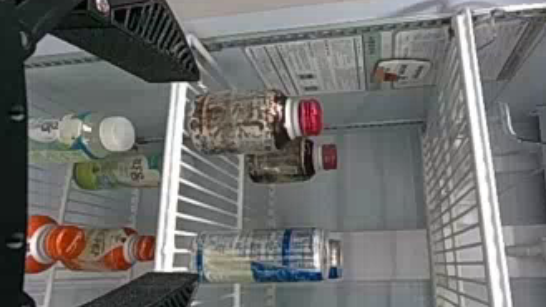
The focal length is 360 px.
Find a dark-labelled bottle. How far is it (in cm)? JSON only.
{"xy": [291, 165], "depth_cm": 50.3}
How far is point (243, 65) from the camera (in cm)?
45.7
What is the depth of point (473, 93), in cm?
31.5
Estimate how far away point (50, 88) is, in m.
0.499
